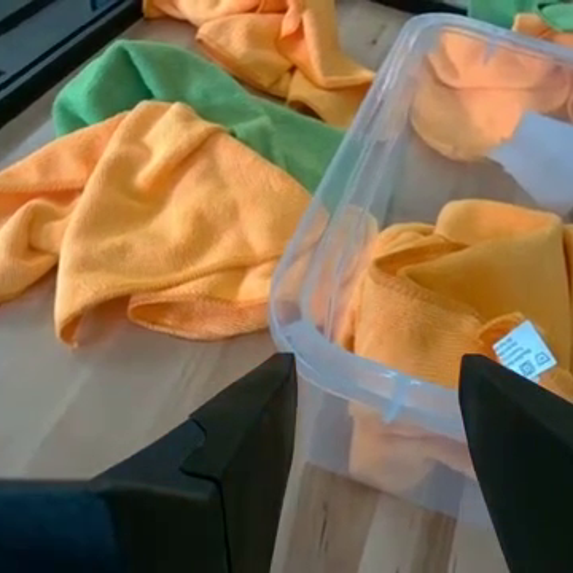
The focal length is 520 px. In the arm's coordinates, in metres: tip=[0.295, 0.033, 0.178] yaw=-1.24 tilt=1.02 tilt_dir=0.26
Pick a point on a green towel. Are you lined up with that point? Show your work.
Green towel: pixel (145, 70)
Where the gripper would land, going straight down: (314, 562)
Offset right in the image ≈ -0.144 m
Offset up in the image ≈ 0.314 m
Image right, in the arm's axes = (cos(yaw), sin(yaw)) = (cos(-1.24), sin(-1.24)) = (0.325, -0.946)
Image up, in the arm's axes = (-sin(yaw), cos(yaw)) = (0.946, 0.325)
Move = offset right * image right + offset up * image up = -0.144 * (0.325, -0.946) + 0.314 * (0.946, 0.325) = (0.250, 0.238) m
Goal = tip + move = (0.295, 0.033) + (0.250, 0.238) = (0.545, 0.271) m
Distance to move = sqrt(0.250^2 + 0.238^2) = 0.345 m
Lined up (within 0.02 m)? 0.345 >= 0.02, so no
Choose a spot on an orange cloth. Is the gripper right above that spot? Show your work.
Orange cloth: pixel (145, 204)
Where the gripper would land, going straight down: (314, 562)
Offset right in the image ≈ -0.123 m
Offset up in the image ≈ 0.203 m
Image right, in the arm's axes = (cos(yaw), sin(yaw)) = (cos(-1.24), sin(-1.24)) = (0.325, -0.946)
Image up, in the arm's axes = (-sin(yaw), cos(yaw)) = (0.946, 0.325)
Move = offset right * image right + offset up * image up = -0.123 * (0.325, -0.946) + 0.203 * (0.946, 0.325) = (0.152, 0.182) m
Goal = tip + move = (0.295, 0.033) + (0.152, 0.182) = (0.447, 0.215) m
Distance to move = sqrt(0.152^2 + 0.182^2) = 0.237 m
Lined up (within 0.02 m)? 0.237 >= 0.02, so no
